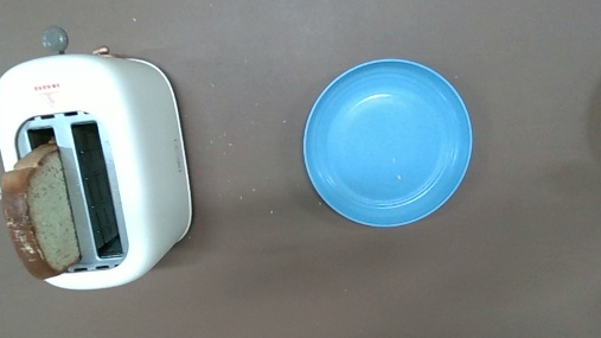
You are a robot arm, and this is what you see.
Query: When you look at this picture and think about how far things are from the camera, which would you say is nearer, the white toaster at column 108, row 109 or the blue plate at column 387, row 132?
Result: the white toaster
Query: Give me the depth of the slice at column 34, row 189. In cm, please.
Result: approximately 37.3 centimeters
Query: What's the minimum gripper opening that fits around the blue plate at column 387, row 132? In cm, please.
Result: approximately 19.7 centimeters
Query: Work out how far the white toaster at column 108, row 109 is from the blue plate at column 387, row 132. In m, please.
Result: approximately 0.317 meters
